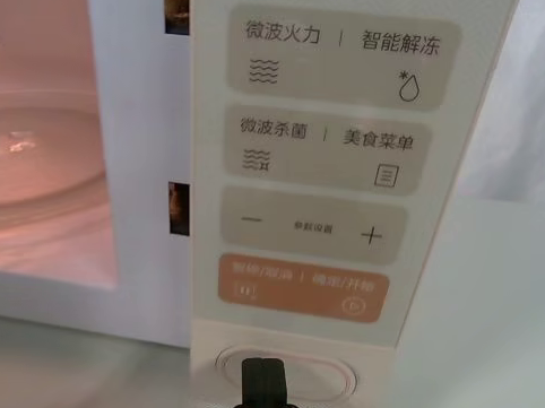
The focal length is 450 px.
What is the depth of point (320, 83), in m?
0.119
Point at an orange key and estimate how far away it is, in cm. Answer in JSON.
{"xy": [303, 289], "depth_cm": 15.6}
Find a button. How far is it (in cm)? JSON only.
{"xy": [313, 379], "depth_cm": 18.0}
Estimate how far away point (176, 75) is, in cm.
12.6
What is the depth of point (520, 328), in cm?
27.0
